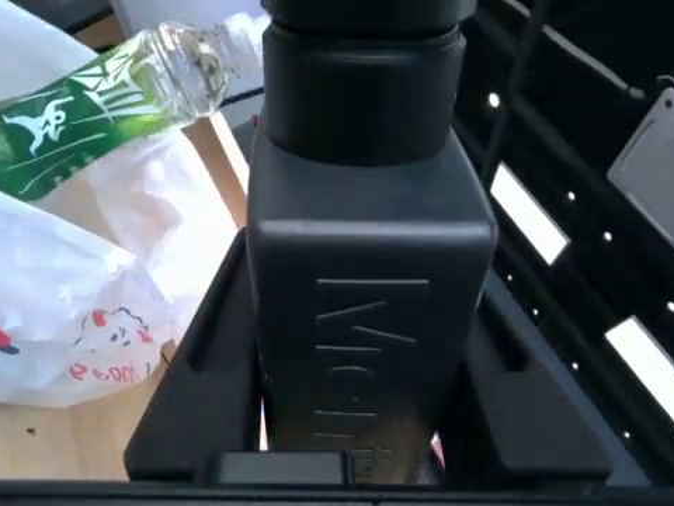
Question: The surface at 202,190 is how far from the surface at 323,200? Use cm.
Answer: Close to 37.3 cm.

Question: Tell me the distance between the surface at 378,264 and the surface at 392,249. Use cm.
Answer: Looks like 0.3 cm.

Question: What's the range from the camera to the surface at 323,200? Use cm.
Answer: Looks like 6.6 cm.

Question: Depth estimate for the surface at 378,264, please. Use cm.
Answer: Its depth is about 6.5 cm.

